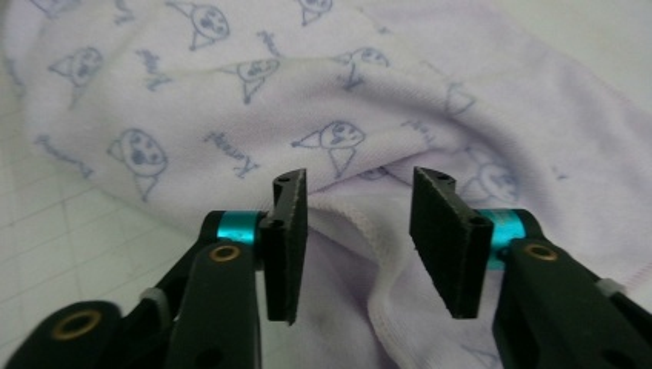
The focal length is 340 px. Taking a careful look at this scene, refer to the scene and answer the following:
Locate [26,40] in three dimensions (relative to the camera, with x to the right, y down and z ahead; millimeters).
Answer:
(-147, -71, 164)

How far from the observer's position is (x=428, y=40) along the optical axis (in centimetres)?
21.9

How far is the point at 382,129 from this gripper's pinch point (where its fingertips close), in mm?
44

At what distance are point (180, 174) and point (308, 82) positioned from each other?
0.216 ft

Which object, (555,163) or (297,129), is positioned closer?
(297,129)

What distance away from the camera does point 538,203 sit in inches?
6.27

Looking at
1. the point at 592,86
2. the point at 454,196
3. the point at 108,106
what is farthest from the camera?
the point at 592,86

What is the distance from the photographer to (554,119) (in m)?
0.186

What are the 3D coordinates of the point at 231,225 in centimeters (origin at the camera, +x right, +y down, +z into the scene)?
(-2.2, 1.0, 8.0)

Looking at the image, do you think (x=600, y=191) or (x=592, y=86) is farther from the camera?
(x=592, y=86)

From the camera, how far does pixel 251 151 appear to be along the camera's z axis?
0.141 metres

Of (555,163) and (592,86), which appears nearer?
(555,163)

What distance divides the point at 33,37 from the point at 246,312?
0.194m

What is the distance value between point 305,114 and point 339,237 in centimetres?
5.4

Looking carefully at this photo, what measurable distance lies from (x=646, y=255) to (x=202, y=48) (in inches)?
8.66

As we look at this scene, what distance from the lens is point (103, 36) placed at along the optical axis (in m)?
0.149

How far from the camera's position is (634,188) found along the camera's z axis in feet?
0.545

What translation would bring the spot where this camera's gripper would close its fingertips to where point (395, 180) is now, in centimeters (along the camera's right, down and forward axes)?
(2.5, -0.8, 5.0)

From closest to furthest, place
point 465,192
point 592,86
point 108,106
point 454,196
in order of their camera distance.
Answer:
point 454,196, point 108,106, point 465,192, point 592,86

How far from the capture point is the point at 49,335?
0.050 metres

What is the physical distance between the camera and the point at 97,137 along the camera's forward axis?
143mm

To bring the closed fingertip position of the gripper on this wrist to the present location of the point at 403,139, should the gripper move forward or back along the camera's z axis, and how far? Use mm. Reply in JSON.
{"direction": "forward", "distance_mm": 30}

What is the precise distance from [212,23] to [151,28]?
0.026 metres

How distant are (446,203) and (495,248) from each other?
1.5 cm

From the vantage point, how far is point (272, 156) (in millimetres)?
144

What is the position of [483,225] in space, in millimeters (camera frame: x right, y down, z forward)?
(34, 9, 71)

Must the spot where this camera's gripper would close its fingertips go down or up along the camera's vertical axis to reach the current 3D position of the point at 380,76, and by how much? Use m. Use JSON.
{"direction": "up", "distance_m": 0.047}
